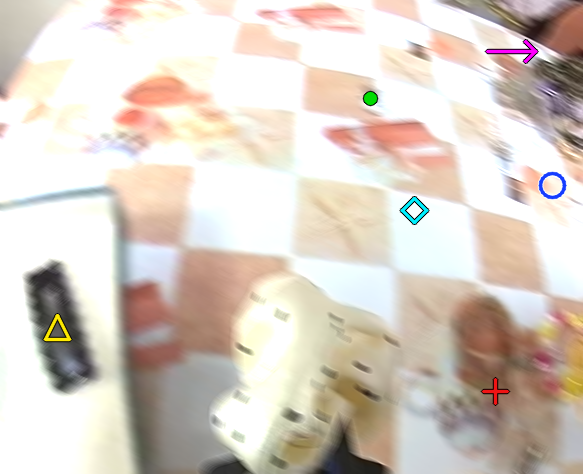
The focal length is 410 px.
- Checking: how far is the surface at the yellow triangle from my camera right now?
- The depth is 19.4 centimetres.
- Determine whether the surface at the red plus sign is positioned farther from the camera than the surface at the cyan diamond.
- No
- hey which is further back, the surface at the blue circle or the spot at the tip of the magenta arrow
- Probably the spot at the tip of the magenta arrow.
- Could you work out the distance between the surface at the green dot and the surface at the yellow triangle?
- 28.7 centimetres or so.
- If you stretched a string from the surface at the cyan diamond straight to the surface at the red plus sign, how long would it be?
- I'd say 13.4 centimetres.
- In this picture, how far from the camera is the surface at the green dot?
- I'd say 33.0 centimetres.
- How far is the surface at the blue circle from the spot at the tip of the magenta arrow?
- About 25.5 centimetres apart.
